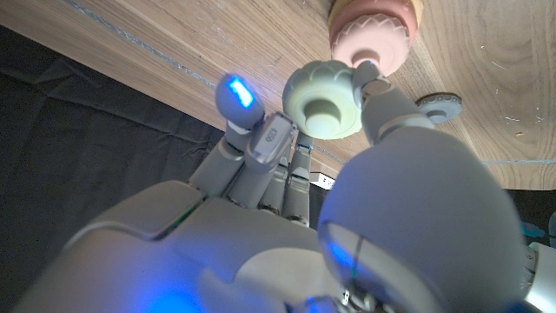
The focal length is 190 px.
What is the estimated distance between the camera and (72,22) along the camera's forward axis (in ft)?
1.14

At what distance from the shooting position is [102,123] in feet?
1.73

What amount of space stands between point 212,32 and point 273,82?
12.3 cm

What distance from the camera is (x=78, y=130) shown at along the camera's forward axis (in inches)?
19.76

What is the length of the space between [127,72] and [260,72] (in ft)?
1.19

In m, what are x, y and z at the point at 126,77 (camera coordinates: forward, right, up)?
(0.497, -0.399, 0.204)

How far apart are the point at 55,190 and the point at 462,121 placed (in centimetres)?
89.8

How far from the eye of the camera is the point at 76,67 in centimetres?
49.9

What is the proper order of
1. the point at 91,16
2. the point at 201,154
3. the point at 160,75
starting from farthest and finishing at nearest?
the point at 201,154, the point at 160,75, the point at 91,16

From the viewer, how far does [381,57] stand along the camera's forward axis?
0.19m

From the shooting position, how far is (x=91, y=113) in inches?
20.32

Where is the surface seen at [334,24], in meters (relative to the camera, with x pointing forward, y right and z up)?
(0.200, 0.055, 0.133)

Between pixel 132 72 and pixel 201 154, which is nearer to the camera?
pixel 132 72

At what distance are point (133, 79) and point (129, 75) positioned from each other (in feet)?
0.06

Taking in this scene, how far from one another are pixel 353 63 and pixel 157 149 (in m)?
0.61

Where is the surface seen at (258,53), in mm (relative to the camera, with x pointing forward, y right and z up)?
(307, -36, 162)

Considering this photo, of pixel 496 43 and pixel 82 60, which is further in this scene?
pixel 82 60

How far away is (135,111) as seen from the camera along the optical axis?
567mm

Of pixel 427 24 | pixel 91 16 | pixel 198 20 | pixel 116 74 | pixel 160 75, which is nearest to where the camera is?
pixel 427 24

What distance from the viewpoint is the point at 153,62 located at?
401 millimetres

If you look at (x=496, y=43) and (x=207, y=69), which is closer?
(x=496, y=43)

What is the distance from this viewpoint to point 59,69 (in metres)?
0.48

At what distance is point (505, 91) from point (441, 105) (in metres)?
0.07
